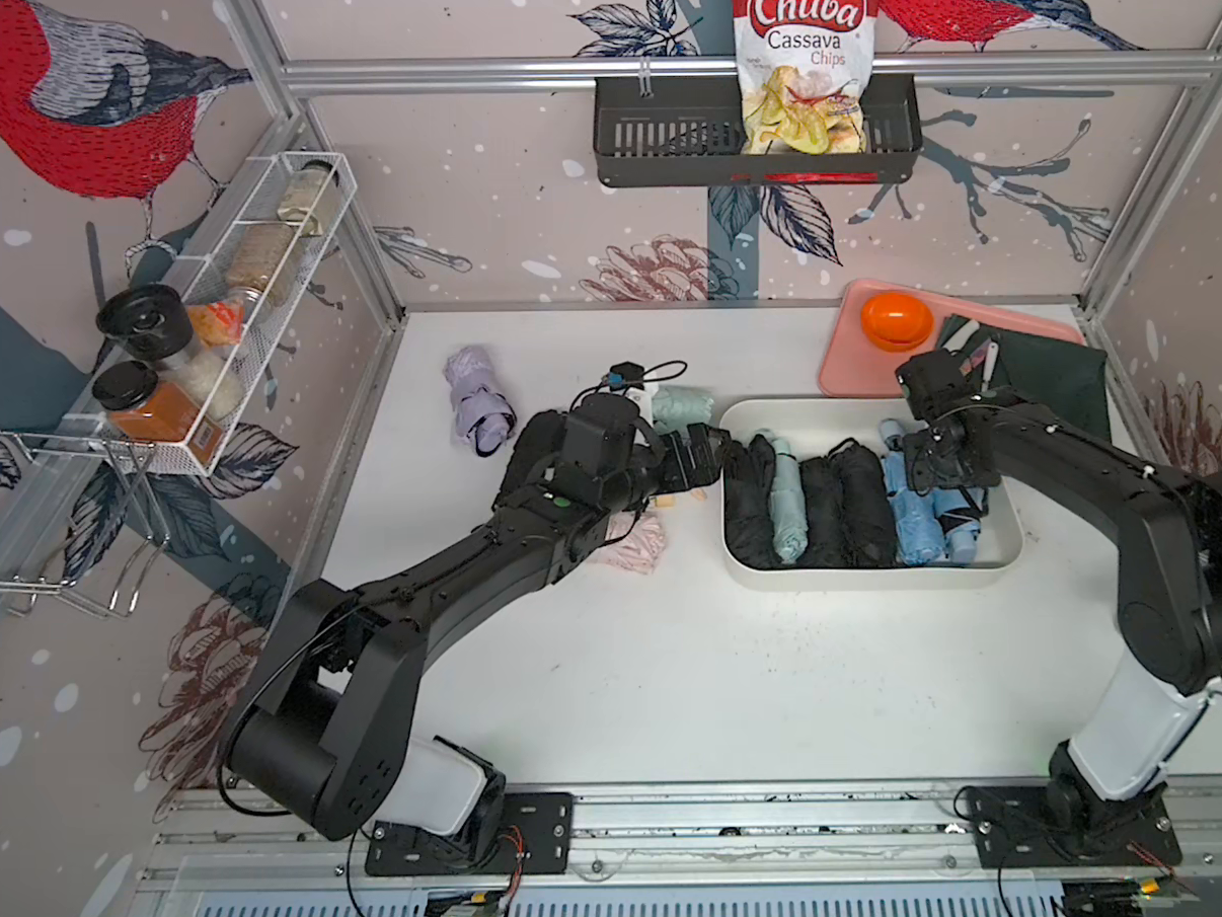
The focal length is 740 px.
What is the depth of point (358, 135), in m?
1.03
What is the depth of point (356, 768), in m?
0.42
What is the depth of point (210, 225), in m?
0.82
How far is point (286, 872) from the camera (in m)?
0.74
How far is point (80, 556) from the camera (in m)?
0.68
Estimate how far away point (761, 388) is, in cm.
110.6
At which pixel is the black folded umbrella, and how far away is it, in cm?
(831, 517), 92.4 cm
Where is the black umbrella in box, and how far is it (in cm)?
(747, 504), 92.6 cm
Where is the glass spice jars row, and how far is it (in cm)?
(259, 261), 77.9 cm
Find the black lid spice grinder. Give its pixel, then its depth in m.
(152, 321), 0.628 m
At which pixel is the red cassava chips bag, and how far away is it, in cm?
(807, 16), 82.7 cm
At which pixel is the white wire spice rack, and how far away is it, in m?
(180, 369), 0.659 m
